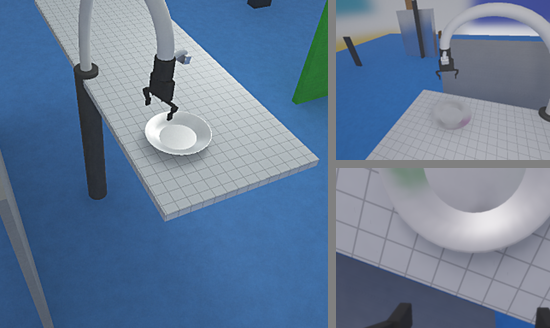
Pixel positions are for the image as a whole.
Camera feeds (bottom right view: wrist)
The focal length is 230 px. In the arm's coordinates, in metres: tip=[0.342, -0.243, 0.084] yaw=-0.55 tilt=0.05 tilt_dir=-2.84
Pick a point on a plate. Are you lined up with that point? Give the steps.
Plate: pixel (475, 188)
Where the gripper would land: (480, 250)
Gap right in the picture: about -0.007 m
Gap up in the picture: about 0.075 m
Picture right, in the arm's axes = (cos(yaw), sin(yaw)) = (cos(-0.55), sin(-0.55)) = (0.853, -0.523)
Picture up, in the arm's axes = (-sin(yaw), cos(yaw)) = (0.523, 0.853)
Move = gap right * picture right + gap up * picture up = -0.007 * (0.853, -0.523) + 0.075 * (0.523, 0.853) = (0.033, 0.068) m
Goal = tip + move = (0.342, -0.243) + (0.033, 0.068) = (0.375, -0.175) m
Length of the move = sqrt(0.033^2 + 0.068^2) = 0.076 m
Lined up (within 0.02 m)? 0.076 >= 0.02, so no
